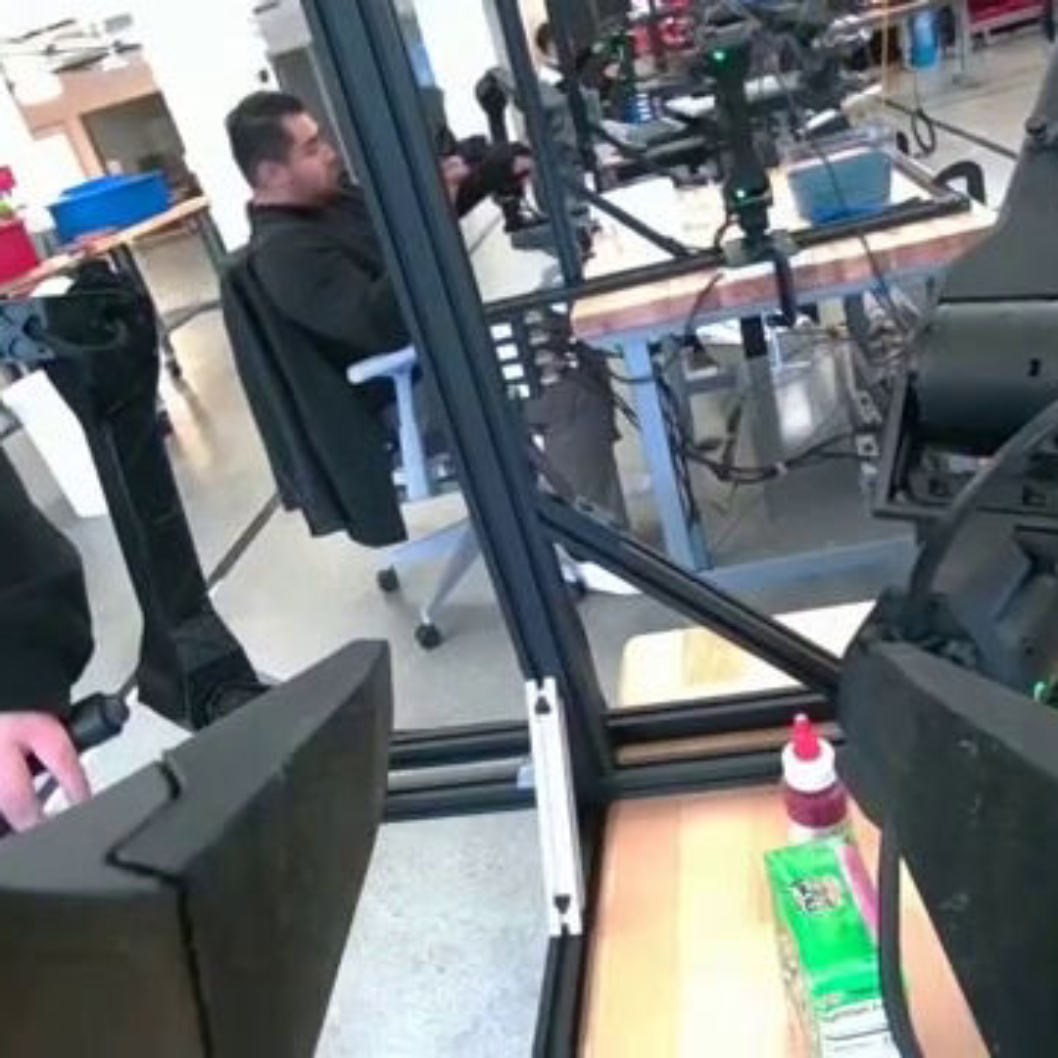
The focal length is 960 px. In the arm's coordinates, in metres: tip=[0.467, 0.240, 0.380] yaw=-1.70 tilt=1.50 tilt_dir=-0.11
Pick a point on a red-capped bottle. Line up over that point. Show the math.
Red-capped bottle: pixel (809, 780)
Where the gripper would land: below the picture
Gap right in the picture ≈ 0.044 m
Gap up in the picture ≈ 0.308 m
Picture right, in the arm's axes = (cos(yaw), sin(yaw)) = (cos(-1.70), sin(-1.70)) = (-0.129, -0.992)
Picture up, in the arm's axes = (-sin(yaw), cos(yaw)) = (0.992, -0.129)
Move = gap right * picture right + gap up * picture up = 0.044 * (-0.129, -0.992) + 0.308 * (0.992, -0.129) = (0.300, -0.083) m
Target = tip + move = (0.467, 0.240) + (0.300, -0.083) = (0.767, 0.157) m
Distance to move = sqrt(0.300^2 + (-0.083)^2) = 0.311 m
Already lined up (within 0.02 m)? 0.311 >= 0.02, so no
